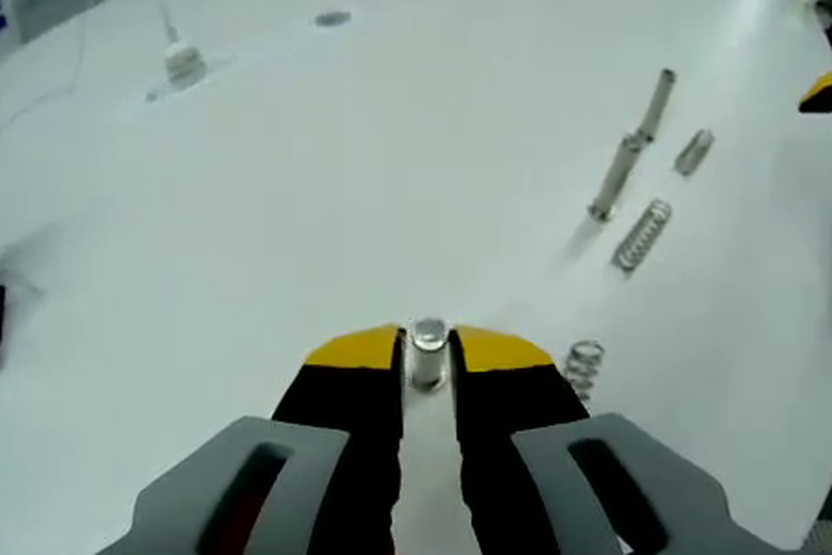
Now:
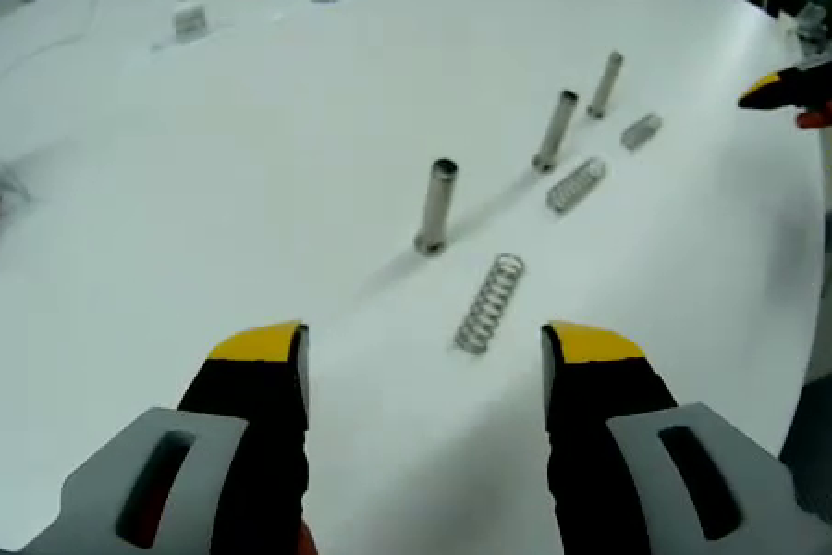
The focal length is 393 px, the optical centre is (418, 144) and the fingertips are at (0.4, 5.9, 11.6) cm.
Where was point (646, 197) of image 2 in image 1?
[709, 232]
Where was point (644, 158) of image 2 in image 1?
[700, 181]
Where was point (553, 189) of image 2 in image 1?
[621, 245]
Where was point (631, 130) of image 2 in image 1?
[685, 153]
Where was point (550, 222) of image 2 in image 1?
[618, 284]
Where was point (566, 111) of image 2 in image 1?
[629, 158]
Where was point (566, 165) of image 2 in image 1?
[625, 209]
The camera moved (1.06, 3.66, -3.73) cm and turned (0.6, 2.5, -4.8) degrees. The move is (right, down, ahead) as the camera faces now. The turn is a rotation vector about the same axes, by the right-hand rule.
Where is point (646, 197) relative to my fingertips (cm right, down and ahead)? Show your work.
Match in image 1: (709, 232)
Lens distortion: too large to triangulate
Depth by eye ≈ 24.2 cm
Right of the camera ≈ 16.0 cm
Down from the camera ≈ 3.7 cm
Offset = (right, down, depth) - fingertips = (16.0, 3.7, 24.2) - (0.4, 5.9, 11.6) = (15.6, -2.2, 12.6) cm
Would the fingertips close on that exact spot? no
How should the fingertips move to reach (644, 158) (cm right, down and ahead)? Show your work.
Match in image 1: (700, 181)
Lens distortion: too large to triangulate
Depth by eye ≈ 27.5 cm
Right of the camera ≈ 17.9 cm
Down from the camera ≈ 1.1 cm
Offset = (right, down, depth) - fingertips = (17.9, 1.1, 27.5) - (0.4, 5.9, 11.6) = (17.5, -4.8, 15.9) cm
Would the fingertips close on that exact spot? no
